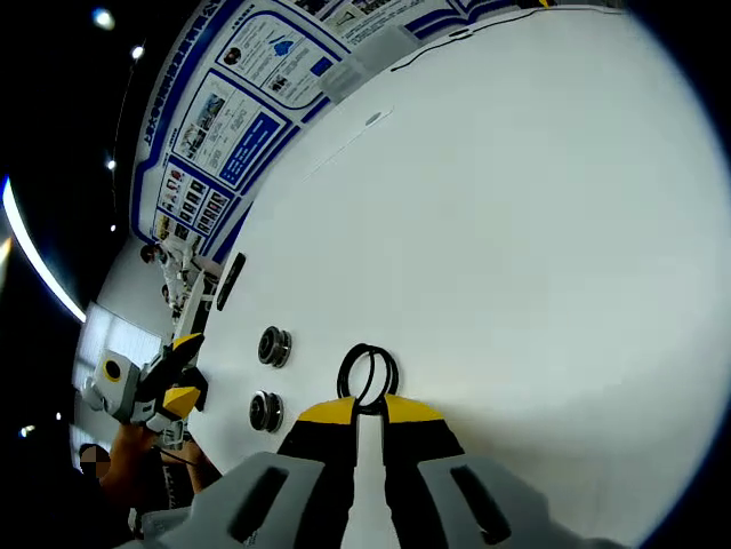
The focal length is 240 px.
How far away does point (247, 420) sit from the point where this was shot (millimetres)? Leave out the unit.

233

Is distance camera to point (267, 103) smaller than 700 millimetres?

no

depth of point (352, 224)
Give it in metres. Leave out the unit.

0.250

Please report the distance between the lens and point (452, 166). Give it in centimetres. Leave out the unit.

18.2

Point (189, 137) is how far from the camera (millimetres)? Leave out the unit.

1607

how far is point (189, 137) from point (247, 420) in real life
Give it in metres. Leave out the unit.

2.749

